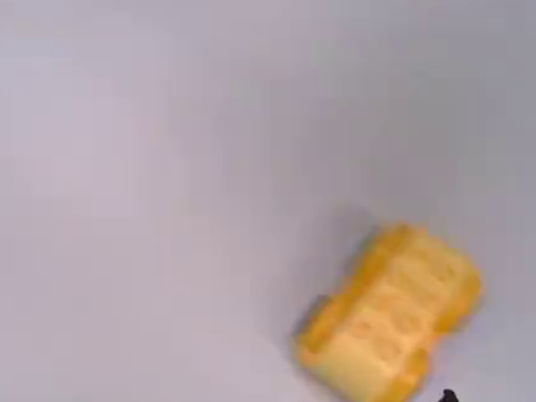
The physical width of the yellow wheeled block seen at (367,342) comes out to 5 centimeters.
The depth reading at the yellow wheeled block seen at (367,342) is 22 centimeters.
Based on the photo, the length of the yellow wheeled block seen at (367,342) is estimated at 9 centimeters.
